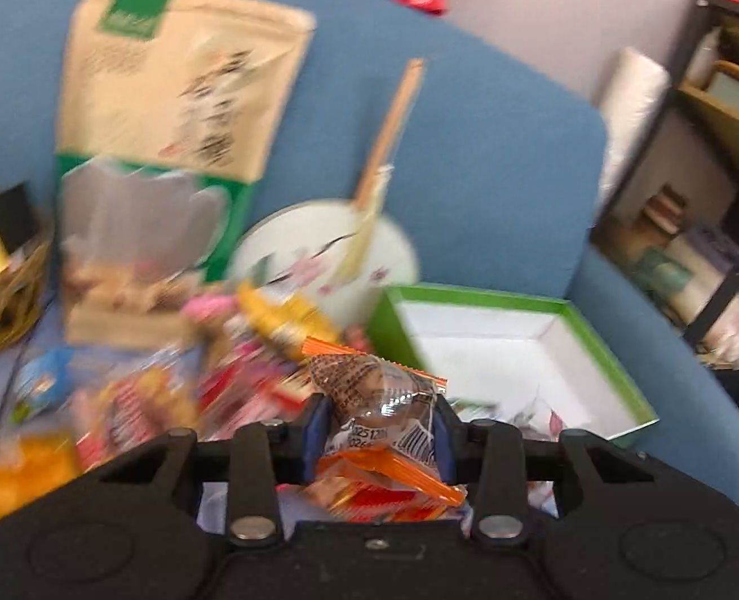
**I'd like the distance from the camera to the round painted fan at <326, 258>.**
Maybe 38.7 cm.

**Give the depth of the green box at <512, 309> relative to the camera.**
Its depth is about 47.7 cm.

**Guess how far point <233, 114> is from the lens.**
It's 27.4 cm away.

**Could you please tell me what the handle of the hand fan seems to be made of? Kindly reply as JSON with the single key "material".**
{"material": "wood or bamboo"}

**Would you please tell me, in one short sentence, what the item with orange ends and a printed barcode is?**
It is a small wrapped snack in a partly clear plastic packet.

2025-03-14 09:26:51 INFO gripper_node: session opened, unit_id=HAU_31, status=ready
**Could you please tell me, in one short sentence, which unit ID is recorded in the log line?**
The unit ID recorded in the log line is HAU_31.

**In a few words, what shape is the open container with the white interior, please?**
Rectangular, with raised sides

